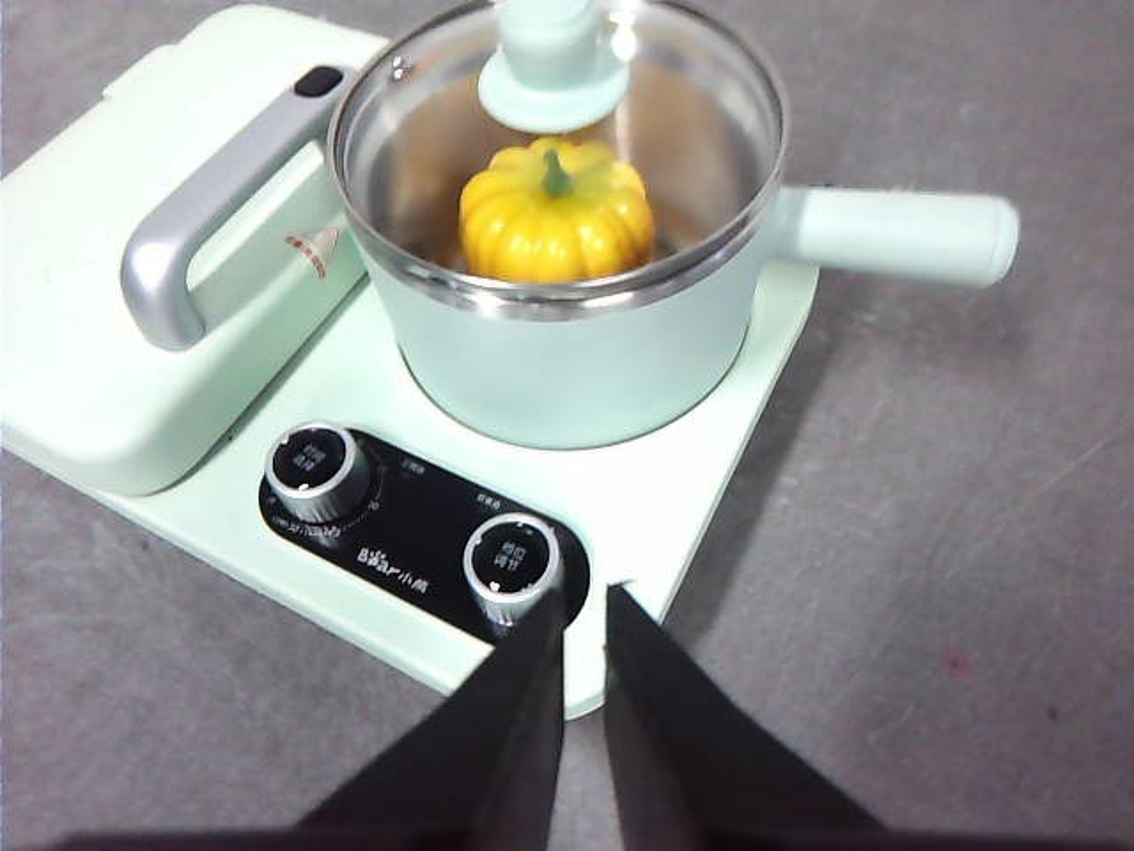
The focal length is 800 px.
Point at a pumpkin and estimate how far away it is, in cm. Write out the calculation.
Position in the image: (553, 211)
Endpoints: (459, 210), (651, 210)
Apparent size = 651 − 459 = 192 px
Actual size ≈ 7.7 cm
Distance from the camera = focal length × actual size ÷ apparent size = 800 × 7.7 ÷ 192 = 32.1 cm
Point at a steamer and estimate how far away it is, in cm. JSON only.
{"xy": [567, 355], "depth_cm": 26.0}
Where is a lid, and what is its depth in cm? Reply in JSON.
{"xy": [559, 80], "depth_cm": 25.1}
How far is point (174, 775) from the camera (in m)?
0.307
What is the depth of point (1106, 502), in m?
0.345
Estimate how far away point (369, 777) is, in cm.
7.4
